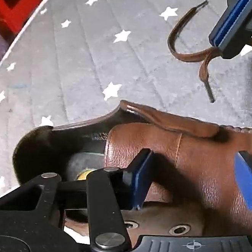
Given the star-print table cover near (x=118, y=37) and the surface at (x=122, y=127), return the one closer to the camera.
The surface at (x=122, y=127).
The surface at (x=160, y=49) and the star-print table cover near (x=118, y=37): distance? Round it.
8 centimeters.
depth from camera for the surface at (x=239, y=146)
Round it.
16 centimeters.
In terms of distance to the camera, which is greater: the surface at (x=160, y=49) or the surface at (x=29, y=92)?
The surface at (x=29, y=92).
Give me the depth of the surface at (x=53, y=94). Round it.
38 centimeters.
